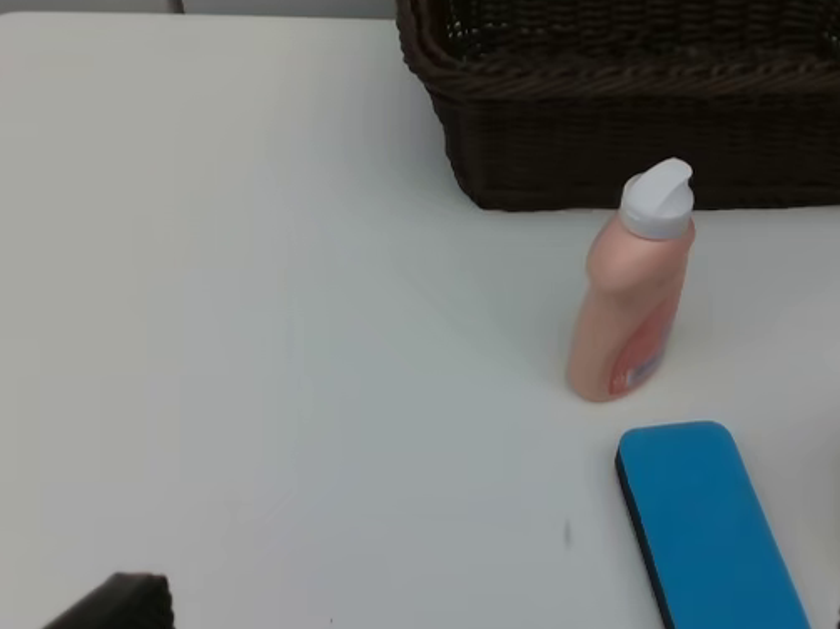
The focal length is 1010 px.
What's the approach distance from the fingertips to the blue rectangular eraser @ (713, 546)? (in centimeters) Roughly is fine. Still 25 centimeters.
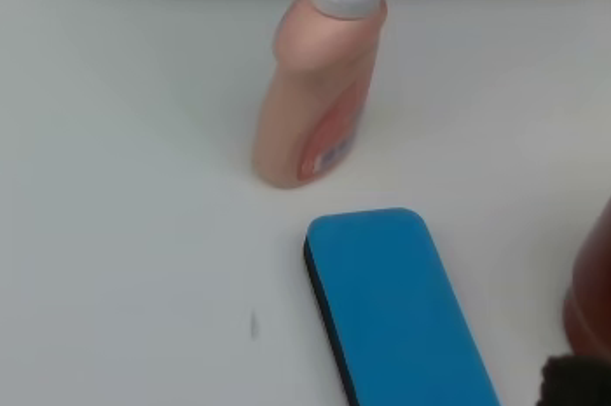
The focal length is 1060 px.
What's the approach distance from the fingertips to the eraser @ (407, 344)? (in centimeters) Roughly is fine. Still 25 centimeters.
